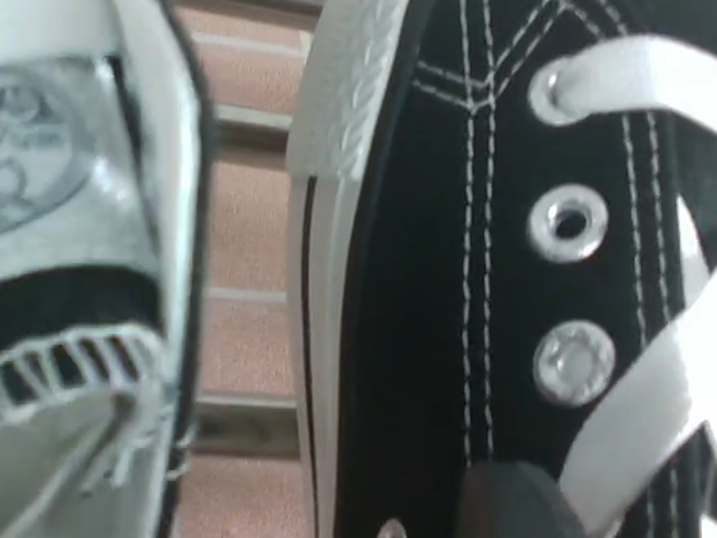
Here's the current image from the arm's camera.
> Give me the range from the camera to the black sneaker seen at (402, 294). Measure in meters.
around 0.152 meters
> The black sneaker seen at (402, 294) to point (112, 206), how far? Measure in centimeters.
around 5.4 centimeters
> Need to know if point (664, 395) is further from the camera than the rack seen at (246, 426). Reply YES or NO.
NO
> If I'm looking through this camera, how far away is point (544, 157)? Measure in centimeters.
around 14.8 centimeters
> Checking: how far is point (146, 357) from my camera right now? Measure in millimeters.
around 100 millimeters
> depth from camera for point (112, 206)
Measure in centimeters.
around 10.5 centimeters
